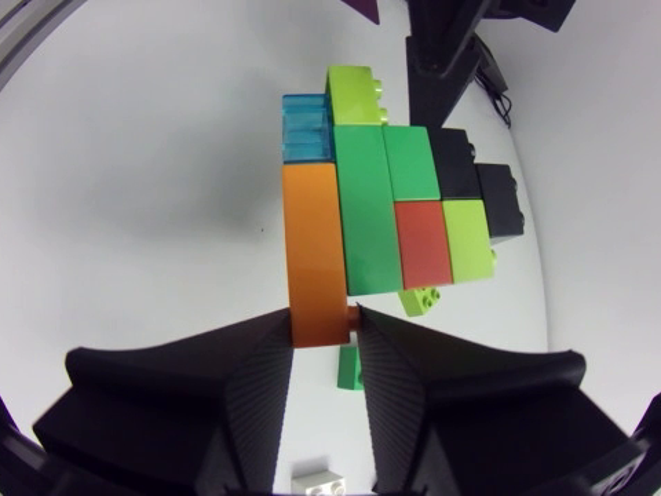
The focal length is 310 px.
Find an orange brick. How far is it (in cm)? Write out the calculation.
Pixel: (313, 234)
Opposite edges: (309, 164), (321, 344)
Apparent size = sqrt((321 - 309)^2 + (344 - 164)^2) = 180 px
Physical size ≈ 6.2 cm
Distance from the camera = focal length * physical size / apparent size = 310 * 6.2 / 180 = 10.7 cm
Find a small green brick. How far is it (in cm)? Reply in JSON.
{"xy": [473, 255], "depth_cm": 10.7}
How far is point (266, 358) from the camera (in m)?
0.067
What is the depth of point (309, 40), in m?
0.311
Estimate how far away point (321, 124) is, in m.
0.114
